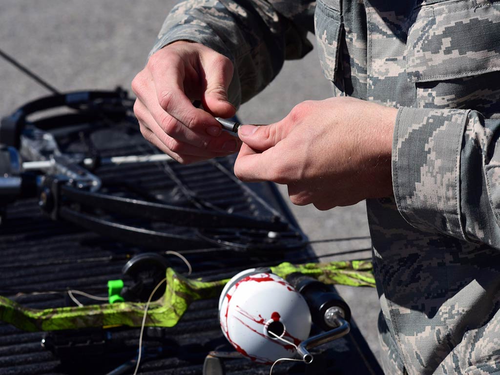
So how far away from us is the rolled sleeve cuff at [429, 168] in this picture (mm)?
734

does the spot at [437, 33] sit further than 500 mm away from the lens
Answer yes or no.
yes

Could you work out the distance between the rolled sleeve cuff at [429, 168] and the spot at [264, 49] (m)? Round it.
0.32

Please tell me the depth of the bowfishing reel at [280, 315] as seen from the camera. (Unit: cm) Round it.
89

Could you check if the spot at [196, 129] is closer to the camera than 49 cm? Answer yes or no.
no

